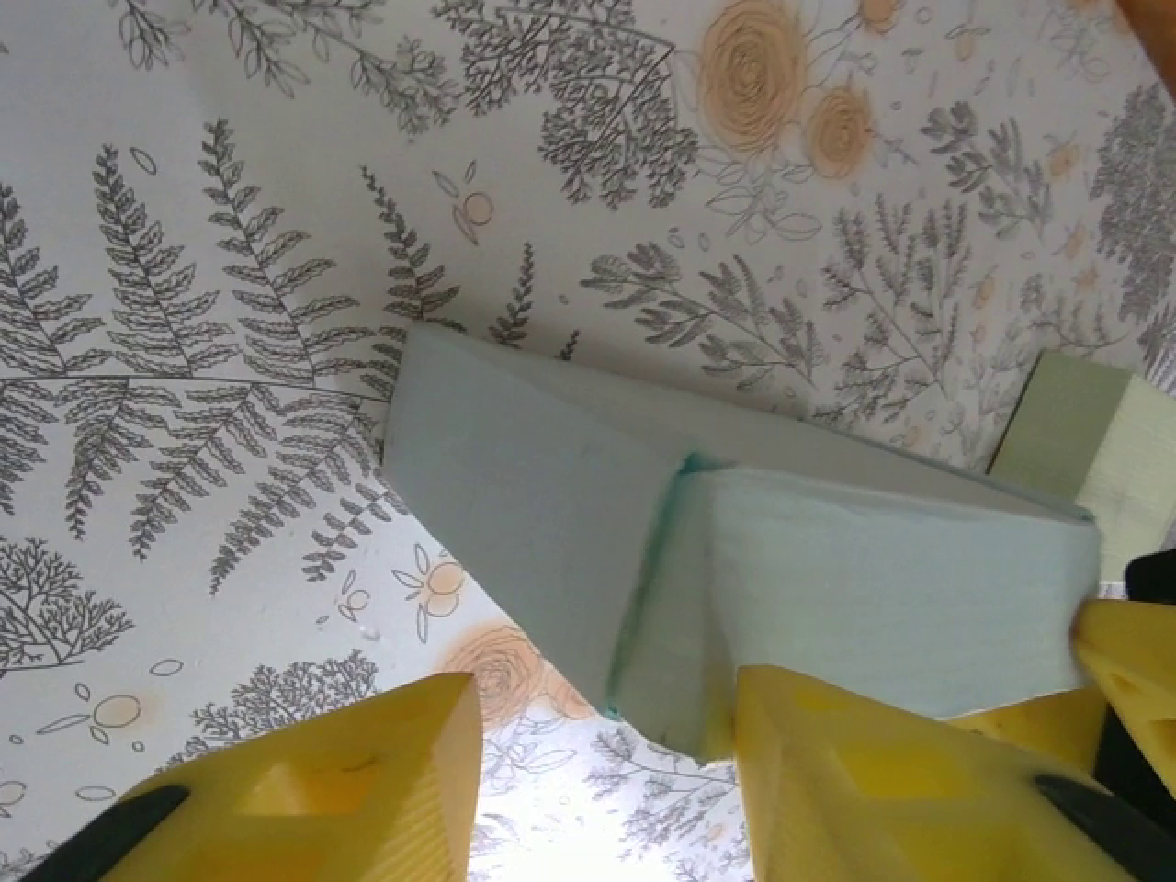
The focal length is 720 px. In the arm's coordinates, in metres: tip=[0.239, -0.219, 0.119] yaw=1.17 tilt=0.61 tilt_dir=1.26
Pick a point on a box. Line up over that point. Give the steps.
Box: pixel (827, 570)
Where the gripper would land: (579, 675)
Error right in the image ≈ 0.039 m
Error up in the image ≈ 0.007 m
Image right, in the arm's axes = (cos(yaw), sin(yaw)) = (cos(1.17), sin(1.17)) = (0.390, 0.921)
Image up, in the arm's axes = (-sin(yaw), cos(yaw)) = (-0.921, 0.390)
Move = error right × image right + error up × image up = 0.039 × (0.390, 0.921) + 0.007 × (-0.921, 0.390) = (0.009, 0.039) m
Target = tip + move = (0.239, -0.219) + (0.009, 0.039) = (0.248, -0.180) m
Distance to move = √(0.009² + 0.039²) = 0.040 m
Lined up before the move (within 0.02 m)? 0.040 ≥ 0.02, so no
